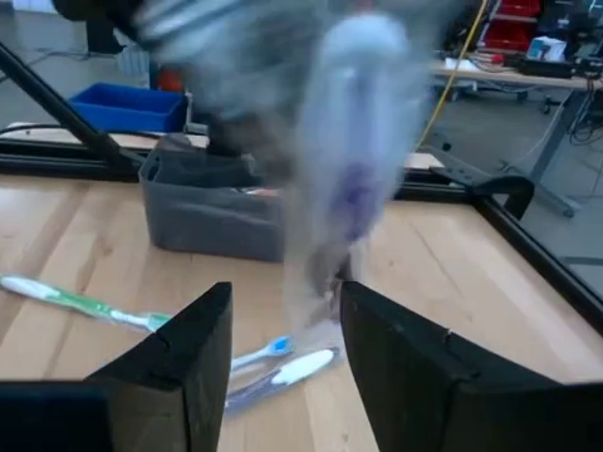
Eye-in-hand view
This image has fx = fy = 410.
1. Is the separation between the toothbrush @ (13, 283) and the tool tip below 20 centimeters?
[A] Yes
[B] No
B
2. Is the grey bin @ (214, 220) positioned to the left or right of the gripper in this frame?
[A] right
[B] left
B
3. Compute the distance along the gripper's forward axis from the finger tips to the grey bin @ (214, 220).
[A] 4.6 centimeters
[B] 8.5 centimeters
[C] 28.7 centimeters
[D] 15.6 centimeters
C
